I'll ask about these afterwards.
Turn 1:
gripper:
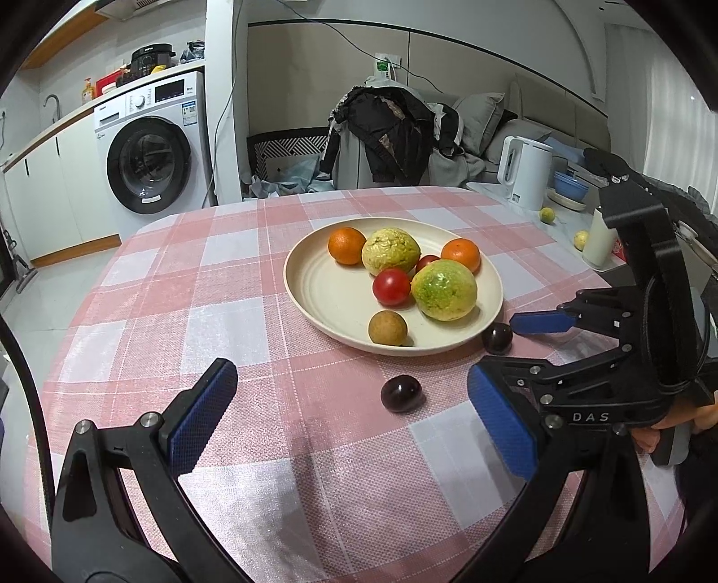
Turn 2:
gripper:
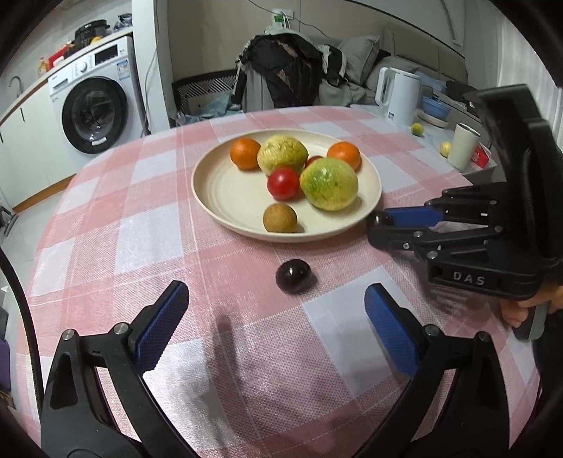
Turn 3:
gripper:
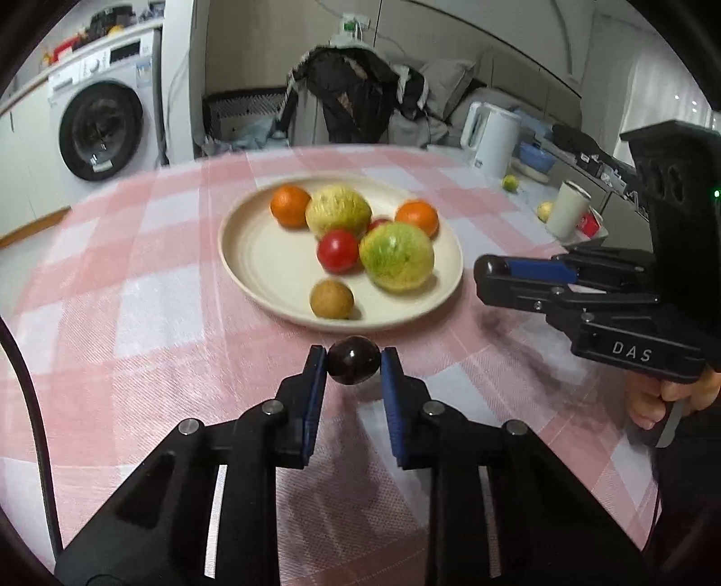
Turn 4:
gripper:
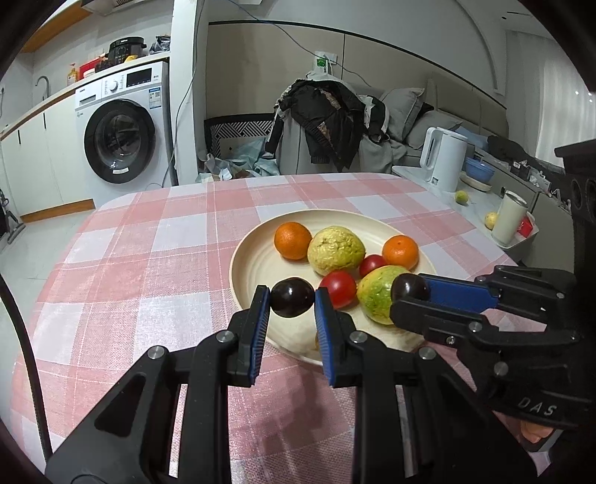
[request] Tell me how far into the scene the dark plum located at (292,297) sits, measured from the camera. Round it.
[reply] About 12 centimetres
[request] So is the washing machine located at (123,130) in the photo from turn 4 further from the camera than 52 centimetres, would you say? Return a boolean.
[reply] True
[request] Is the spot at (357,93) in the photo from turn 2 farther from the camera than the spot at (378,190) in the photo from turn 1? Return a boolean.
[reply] True
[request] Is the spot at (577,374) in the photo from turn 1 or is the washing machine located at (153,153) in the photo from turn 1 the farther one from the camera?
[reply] The washing machine located at (153,153) in the photo from turn 1
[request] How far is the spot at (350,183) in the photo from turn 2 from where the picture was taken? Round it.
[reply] About 18 centimetres
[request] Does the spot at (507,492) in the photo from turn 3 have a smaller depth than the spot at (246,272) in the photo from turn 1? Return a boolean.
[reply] True
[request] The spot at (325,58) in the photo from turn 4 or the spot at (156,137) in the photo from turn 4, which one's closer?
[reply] The spot at (156,137) in the photo from turn 4
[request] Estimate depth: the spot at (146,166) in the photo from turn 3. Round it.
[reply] About 94 centimetres
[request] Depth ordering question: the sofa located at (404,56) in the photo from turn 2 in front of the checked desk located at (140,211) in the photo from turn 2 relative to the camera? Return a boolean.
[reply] False
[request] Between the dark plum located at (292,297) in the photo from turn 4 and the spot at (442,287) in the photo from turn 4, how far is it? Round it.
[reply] About 9 centimetres
